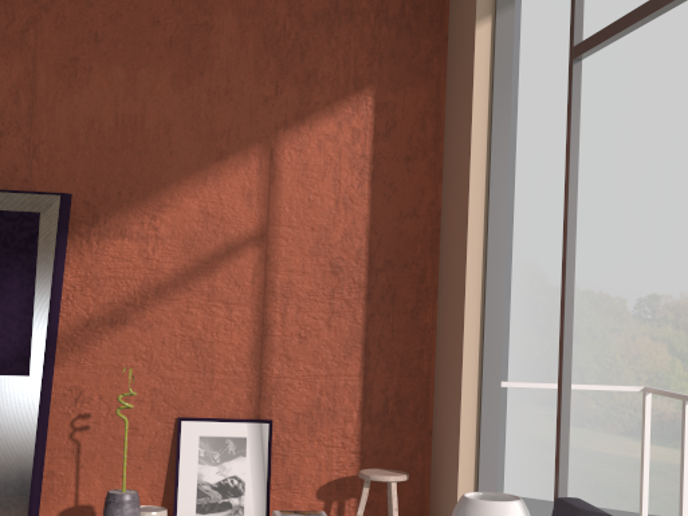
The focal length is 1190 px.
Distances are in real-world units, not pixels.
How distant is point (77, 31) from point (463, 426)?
8.69 feet

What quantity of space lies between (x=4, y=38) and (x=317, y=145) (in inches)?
63.0

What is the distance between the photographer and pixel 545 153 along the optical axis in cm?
2337

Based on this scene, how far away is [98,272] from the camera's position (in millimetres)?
5765

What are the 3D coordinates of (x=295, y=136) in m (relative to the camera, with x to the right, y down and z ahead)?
(-0.24, -0.61, 5.91)

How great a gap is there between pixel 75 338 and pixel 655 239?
704 inches

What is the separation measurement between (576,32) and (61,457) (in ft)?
10.3

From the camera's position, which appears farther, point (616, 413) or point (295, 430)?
point (616, 413)

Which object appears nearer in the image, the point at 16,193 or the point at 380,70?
the point at 16,193

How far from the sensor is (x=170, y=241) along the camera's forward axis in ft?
19.1

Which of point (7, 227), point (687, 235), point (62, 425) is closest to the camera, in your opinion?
point (7, 227)

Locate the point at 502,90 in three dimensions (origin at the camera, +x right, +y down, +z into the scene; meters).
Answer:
(0.73, -0.77, 5.44)

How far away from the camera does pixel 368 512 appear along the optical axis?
5913mm

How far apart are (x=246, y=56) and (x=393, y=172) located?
3.06ft

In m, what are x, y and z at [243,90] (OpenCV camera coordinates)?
(-0.50, -0.83, 5.88)

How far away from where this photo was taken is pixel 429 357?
5.98m

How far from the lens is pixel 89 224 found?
5.76 metres

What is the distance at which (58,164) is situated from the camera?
18.9 feet

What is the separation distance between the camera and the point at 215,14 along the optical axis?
5.87 m

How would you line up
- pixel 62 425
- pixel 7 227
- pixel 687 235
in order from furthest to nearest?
pixel 687 235, pixel 62 425, pixel 7 227

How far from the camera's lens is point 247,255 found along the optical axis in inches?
231

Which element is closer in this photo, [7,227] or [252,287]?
[7,227]

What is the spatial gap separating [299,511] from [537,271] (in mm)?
18171
